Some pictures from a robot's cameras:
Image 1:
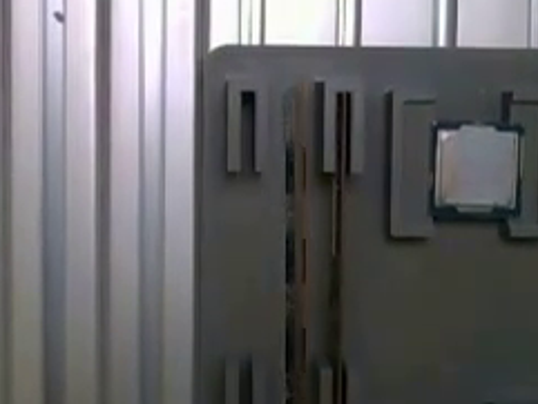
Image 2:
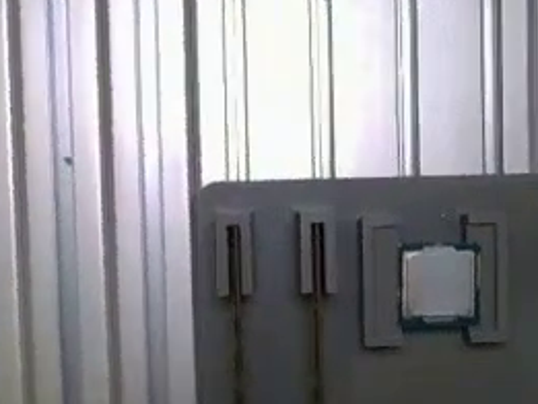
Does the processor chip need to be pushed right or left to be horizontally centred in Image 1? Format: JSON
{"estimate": "left"}

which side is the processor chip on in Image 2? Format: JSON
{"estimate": "right"}

